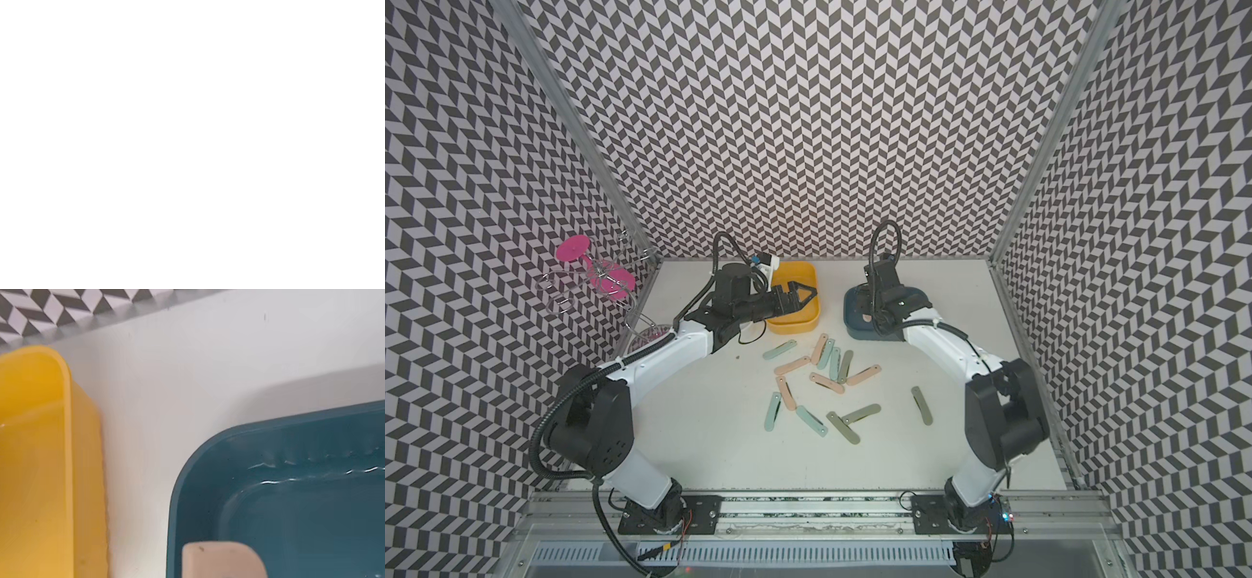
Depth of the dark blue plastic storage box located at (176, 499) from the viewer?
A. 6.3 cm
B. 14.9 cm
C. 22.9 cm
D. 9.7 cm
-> C
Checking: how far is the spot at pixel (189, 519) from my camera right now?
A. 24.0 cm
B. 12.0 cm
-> A
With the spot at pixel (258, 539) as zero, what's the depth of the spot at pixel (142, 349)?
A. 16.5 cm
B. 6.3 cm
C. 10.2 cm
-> C
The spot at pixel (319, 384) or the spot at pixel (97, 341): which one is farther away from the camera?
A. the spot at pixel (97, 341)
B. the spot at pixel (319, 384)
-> A
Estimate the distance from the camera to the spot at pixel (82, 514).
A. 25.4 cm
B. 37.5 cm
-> A
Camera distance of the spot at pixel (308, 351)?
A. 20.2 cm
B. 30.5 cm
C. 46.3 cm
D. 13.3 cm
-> B
